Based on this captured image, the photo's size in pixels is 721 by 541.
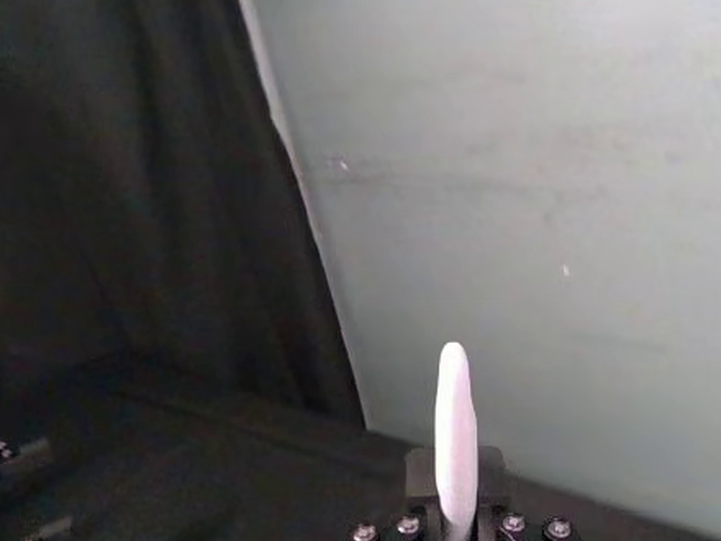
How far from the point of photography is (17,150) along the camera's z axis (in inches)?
33.76

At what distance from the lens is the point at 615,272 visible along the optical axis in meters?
0.738

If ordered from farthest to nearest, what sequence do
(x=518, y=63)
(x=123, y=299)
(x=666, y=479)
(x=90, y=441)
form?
1. (x=123, y=299)
2. (x=666, y=479)
3. (x=90, y=441)
4. (x=518, y=63)

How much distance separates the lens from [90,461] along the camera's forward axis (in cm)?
71.4

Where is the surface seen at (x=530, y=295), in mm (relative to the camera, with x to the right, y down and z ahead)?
(221, 33, 830)

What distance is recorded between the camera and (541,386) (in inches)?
34.84

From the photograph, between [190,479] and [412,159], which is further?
[412,159]

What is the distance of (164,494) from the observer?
2.063ft

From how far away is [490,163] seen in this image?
2.565 ft

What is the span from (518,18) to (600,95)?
0.124m

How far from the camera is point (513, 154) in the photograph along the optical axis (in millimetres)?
757

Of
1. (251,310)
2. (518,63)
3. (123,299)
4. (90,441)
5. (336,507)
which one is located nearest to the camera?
(336,507)

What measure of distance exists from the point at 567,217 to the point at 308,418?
37.3 centimetres

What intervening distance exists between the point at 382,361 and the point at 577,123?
1.779ft

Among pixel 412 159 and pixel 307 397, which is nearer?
pixel 412 159

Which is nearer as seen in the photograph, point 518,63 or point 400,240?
point 518,63

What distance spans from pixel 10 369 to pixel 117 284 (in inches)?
6.81

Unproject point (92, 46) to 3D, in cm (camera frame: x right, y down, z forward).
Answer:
(-35.7, -30.0, 86.8)

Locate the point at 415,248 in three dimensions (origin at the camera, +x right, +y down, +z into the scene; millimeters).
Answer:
(80, -32, 926)

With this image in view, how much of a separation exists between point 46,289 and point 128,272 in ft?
0.352

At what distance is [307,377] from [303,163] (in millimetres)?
354

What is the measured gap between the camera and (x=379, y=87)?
33.22 inches

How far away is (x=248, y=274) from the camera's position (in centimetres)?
103.4
